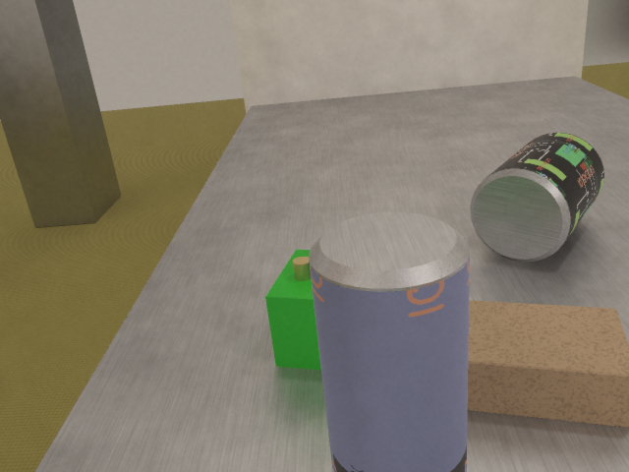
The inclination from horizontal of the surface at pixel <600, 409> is 90 degrees.
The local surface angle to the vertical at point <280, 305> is 0 degrees.
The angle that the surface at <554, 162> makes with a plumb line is 66 degrees.
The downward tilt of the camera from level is 24 degrees.
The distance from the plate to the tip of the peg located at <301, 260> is 11 millimetres.
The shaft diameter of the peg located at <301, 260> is 11 millimetres.
